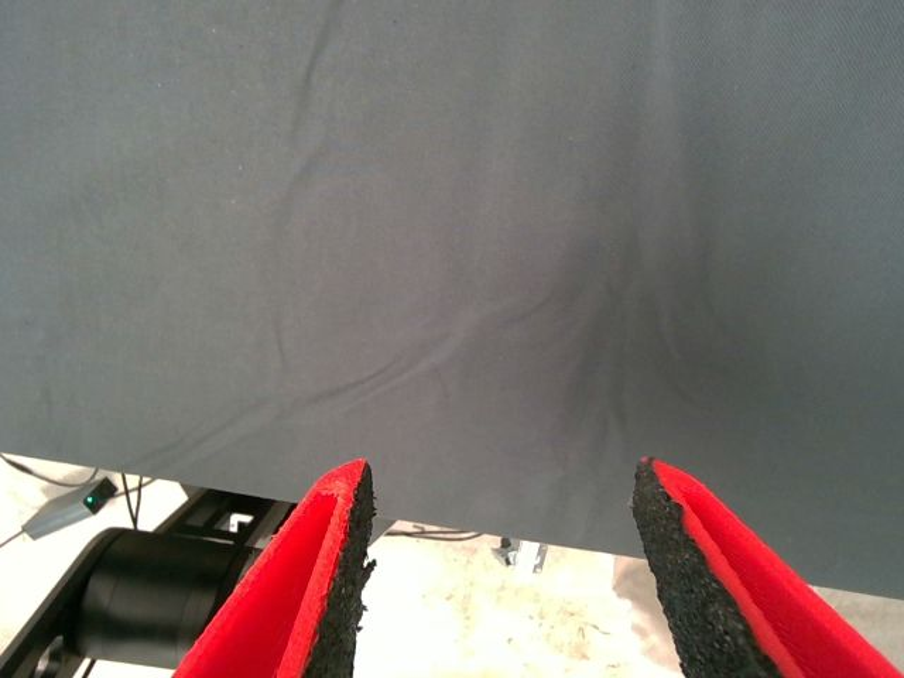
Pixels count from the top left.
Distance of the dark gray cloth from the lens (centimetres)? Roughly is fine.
24
